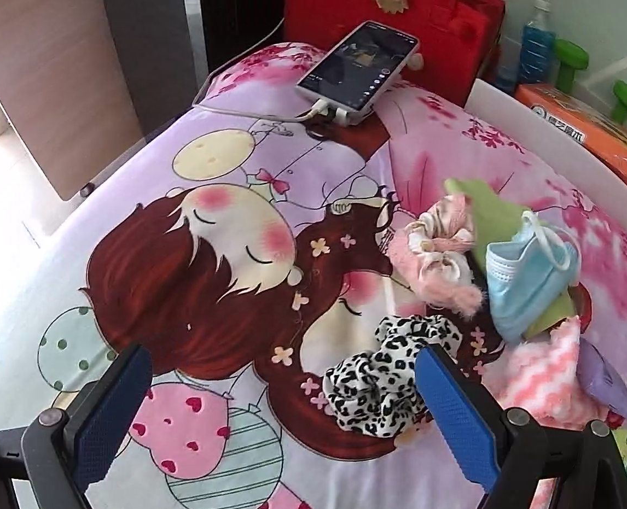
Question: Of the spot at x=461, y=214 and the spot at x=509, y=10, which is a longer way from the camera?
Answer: spot at x=509, y=10

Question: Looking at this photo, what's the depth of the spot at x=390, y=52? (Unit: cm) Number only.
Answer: 32.1

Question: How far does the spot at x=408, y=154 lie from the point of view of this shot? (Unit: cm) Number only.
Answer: 29.7

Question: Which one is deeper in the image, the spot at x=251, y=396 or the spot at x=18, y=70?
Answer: spot at x=18, y=70

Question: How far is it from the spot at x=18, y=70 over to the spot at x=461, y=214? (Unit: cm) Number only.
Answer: 79.3

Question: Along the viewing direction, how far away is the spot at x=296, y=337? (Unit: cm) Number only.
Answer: 20.4

